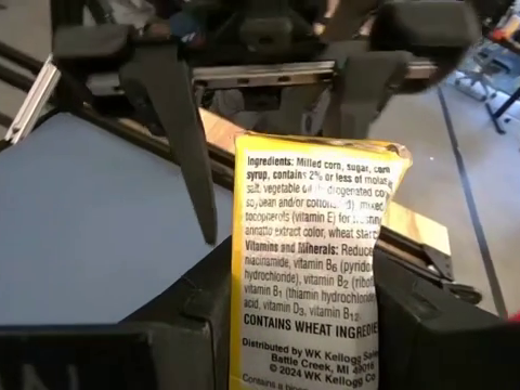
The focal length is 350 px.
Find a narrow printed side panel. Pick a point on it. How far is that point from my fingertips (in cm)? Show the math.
Where the fingertips would meet: pixel (296, 250), depth ≈ 10.9 cm
Narrow printed side panel: pixel (310, 314), depth ≈ 7.9 cm
Forward = object depth - fingertip depth = 7.9 - 10.9 = -3.0 cm
Right of the fingertips ≈ 0.0 cm
Down from the fingertips ≈ 0.9 cm
Straight-line distance = √(forward² + right² + down²) = √((-3.0)² + 0.0² + 0.9²) = 3.1 cm
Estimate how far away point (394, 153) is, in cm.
8.0
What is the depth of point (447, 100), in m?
4.197
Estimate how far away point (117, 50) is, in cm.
14.6
